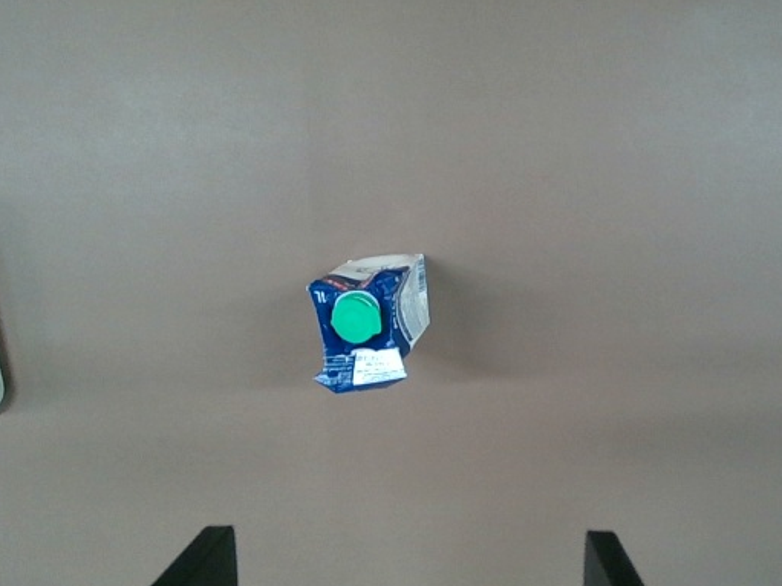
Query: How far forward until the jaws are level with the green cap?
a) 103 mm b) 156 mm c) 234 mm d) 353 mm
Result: c
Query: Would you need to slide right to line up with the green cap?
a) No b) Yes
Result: a
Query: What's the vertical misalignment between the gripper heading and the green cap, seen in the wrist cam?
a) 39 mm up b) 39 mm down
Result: a
